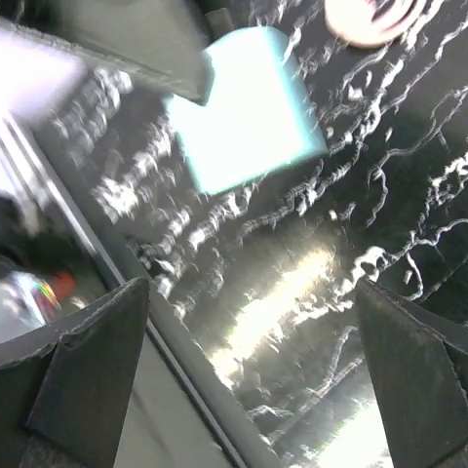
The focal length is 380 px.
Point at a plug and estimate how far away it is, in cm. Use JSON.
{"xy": [244, 122], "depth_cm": 11.9}
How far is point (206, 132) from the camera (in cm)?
12.4
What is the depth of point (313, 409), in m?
0.34
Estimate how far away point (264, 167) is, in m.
0.12
